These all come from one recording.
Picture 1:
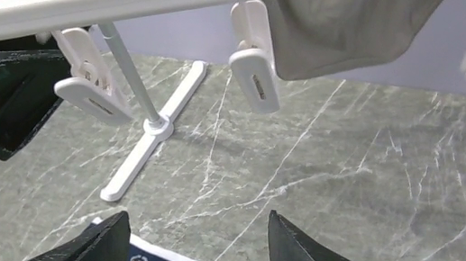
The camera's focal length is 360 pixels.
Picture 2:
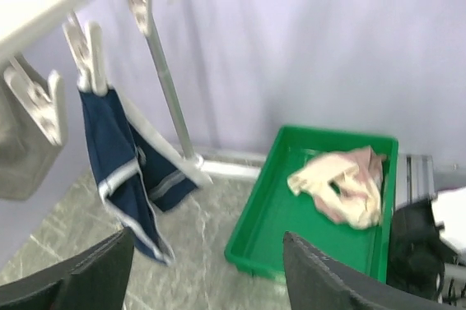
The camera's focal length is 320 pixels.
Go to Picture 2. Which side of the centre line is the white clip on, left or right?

Left

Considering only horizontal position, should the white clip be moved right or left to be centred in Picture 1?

Right

